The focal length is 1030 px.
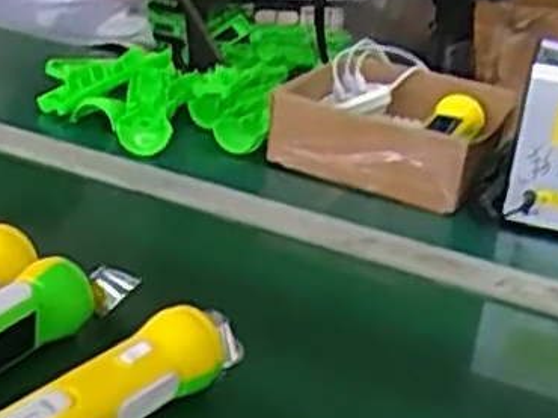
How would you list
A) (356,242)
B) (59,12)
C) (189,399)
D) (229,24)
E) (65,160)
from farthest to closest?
(229,24), (59,12), (65,160), (356,242), (189,399)

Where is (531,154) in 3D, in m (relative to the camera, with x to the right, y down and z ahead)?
(0.215, -0.047, 0.890)

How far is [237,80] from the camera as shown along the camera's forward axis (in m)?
1.11

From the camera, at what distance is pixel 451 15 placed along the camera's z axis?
1.28 metres

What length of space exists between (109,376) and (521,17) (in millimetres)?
1226

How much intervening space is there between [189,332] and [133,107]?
1.437 ft

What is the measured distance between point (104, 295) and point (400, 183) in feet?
1.17

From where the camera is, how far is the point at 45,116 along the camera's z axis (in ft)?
3.41

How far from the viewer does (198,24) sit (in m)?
2.05

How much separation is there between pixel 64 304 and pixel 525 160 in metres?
0.44

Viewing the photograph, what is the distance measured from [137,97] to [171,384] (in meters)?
0.49

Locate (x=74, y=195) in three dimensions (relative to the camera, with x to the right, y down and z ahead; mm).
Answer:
(-293, -19, 1464)

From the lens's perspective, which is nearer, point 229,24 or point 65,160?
point 65,160

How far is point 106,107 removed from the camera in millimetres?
1025

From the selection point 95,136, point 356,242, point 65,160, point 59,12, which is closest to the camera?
point 356,242

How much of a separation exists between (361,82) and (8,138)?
36.1 centimetres

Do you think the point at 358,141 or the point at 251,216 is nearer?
the point at 251,216

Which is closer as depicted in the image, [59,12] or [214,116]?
[214,116]

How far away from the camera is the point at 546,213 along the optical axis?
0.90 metres

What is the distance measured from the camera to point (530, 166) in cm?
89.5

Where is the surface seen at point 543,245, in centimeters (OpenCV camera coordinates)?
(23.1, 3.1, 91.7)

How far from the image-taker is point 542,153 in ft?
2.92

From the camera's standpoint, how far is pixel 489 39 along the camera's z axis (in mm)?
1645
